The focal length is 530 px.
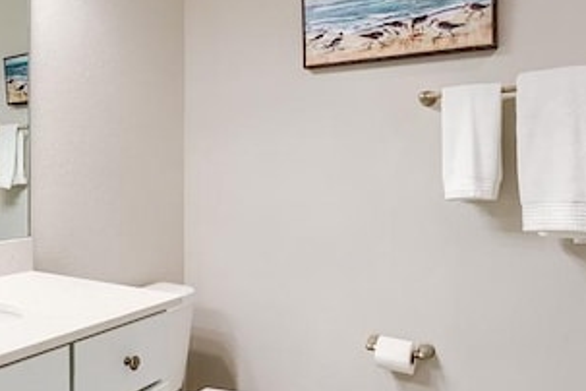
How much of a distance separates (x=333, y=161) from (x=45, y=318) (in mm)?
1116

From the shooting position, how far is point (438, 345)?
5.81 ft

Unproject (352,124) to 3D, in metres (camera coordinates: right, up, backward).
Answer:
(0.19, 0.25, -1.84)

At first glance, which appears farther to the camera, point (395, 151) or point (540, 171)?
point (395, 151)

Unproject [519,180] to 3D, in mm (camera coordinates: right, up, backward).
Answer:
(601, 49, -1552)

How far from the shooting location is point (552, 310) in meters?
1.64

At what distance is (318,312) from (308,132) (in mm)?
641

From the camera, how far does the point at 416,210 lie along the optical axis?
177cm

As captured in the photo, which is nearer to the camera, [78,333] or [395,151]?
[78,333]

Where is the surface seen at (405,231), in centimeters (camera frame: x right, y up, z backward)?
(35, -11, -179)

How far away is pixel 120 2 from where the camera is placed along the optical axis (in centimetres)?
179

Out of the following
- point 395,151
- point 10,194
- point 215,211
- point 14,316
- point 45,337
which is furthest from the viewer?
point 215,211

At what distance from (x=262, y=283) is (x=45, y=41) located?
1155 millimetres

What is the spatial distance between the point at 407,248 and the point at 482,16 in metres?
0.75

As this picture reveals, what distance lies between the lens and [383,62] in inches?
69.9

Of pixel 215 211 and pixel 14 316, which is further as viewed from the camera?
pixel 215 211

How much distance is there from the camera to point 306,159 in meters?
1.92

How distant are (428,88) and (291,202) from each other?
614 millimetres

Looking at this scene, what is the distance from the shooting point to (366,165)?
1831 millimetres

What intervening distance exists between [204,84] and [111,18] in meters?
0.48

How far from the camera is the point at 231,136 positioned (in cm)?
206

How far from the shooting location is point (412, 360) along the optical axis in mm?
1763

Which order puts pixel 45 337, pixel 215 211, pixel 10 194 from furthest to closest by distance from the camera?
pixel 215 211, pixel 10 194, pixel 45 337
